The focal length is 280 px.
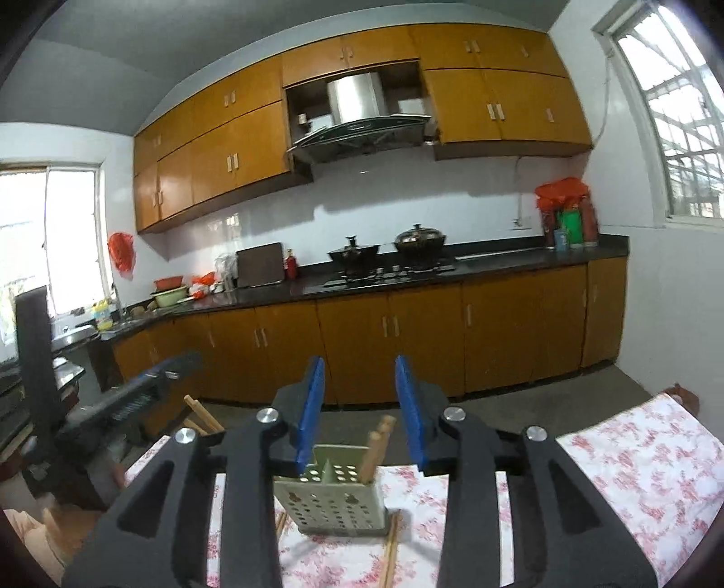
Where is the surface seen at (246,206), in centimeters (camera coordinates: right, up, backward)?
(-91.1, 70.9, -203.1)

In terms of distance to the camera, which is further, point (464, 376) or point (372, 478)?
point (464, 376)

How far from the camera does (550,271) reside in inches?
48.40

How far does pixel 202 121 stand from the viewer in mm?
1536

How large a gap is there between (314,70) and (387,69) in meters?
0.474

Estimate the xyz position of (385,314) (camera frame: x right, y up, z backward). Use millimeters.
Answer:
(130, -98, -1426)

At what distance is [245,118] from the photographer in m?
1.491

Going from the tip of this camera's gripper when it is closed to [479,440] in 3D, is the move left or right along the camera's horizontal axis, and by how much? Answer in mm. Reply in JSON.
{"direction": "right", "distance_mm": 33}

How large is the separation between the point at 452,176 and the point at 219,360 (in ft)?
6.698

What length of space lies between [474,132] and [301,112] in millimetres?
1256

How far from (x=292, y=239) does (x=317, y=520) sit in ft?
6.348

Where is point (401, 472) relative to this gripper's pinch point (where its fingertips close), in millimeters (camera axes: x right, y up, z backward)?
(69, -264, -268)

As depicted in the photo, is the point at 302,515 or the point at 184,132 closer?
the point at 302,515

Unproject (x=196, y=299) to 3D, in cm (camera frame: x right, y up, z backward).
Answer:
(-130.9, -3.7, -195.6)

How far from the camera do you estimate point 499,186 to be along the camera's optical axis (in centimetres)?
168.8

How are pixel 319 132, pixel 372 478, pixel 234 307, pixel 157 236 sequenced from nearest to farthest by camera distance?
pixel 372 478
pixel 319 132
pixel 234 307
pixel 157 236

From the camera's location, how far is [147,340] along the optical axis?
4.673 ft

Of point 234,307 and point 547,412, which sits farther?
point 234,307

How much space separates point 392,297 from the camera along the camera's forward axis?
1.402m

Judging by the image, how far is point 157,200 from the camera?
1740 millimetres

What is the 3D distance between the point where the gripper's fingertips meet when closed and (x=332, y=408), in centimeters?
167.2

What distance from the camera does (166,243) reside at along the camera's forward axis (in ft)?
7.366

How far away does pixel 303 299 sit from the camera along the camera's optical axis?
58.25 inches

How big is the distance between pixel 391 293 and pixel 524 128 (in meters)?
1.316

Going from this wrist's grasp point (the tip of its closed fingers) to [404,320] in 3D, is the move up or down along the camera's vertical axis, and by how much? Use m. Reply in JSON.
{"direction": "down", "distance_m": 0.092}

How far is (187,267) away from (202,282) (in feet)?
1.147

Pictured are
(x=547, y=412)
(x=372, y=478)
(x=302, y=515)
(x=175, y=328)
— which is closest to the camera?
(x=372, y=478)
